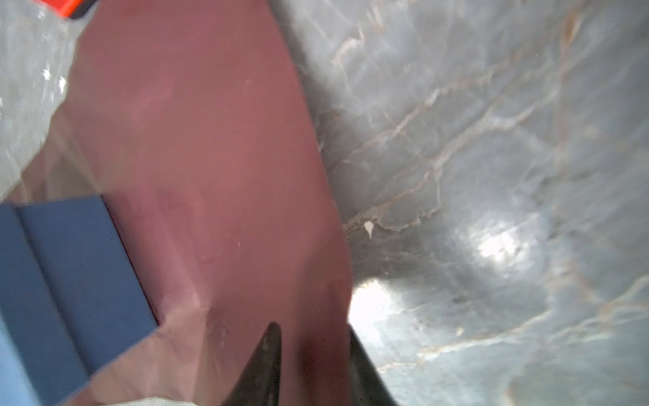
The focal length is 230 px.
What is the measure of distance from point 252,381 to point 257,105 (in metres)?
0.110

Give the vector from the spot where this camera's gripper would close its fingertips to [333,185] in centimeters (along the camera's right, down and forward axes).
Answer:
(1.2, -5.9, 2.3)

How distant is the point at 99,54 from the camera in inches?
6.47

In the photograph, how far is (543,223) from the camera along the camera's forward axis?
0.088 metres

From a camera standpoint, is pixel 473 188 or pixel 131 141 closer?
pixel 473 188

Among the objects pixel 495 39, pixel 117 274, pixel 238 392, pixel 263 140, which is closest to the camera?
pixel 238 392

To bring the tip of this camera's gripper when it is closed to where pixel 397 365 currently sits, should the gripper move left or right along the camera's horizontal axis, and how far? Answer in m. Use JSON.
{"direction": "right", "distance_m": 0.048}

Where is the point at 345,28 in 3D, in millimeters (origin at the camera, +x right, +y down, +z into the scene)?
(15, -73, 101)

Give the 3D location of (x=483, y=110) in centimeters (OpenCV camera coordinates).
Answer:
(6.7, -3.4, 8.8)

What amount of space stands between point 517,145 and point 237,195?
132 mm

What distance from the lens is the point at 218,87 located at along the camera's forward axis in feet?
0.405

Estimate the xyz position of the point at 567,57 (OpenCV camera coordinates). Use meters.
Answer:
(0.087, -0.046, 0.077)

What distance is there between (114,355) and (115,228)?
9.5 centimetres

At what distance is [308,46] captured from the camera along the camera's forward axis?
109mm

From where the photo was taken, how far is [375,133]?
105 millimetres

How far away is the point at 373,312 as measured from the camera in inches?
4.82

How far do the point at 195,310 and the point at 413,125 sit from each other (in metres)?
0.189

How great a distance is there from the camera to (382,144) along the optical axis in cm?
10.5

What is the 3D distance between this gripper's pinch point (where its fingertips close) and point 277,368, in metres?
0.017

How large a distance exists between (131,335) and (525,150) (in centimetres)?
27.9

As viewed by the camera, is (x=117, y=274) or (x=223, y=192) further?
(x=117, y=274)

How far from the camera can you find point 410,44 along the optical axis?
0.305 feet

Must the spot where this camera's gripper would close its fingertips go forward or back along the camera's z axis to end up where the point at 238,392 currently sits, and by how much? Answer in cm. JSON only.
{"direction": "back", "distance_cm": 3.4}

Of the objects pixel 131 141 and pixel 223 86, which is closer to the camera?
pixel 223 86

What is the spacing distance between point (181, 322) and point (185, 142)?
139mm

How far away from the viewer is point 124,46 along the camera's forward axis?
5.87 inches

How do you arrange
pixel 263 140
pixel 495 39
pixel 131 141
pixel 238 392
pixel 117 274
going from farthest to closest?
pixel 117 274
pixel 131 141
pixel 263 140
pixel 495 39
pixel 238 392
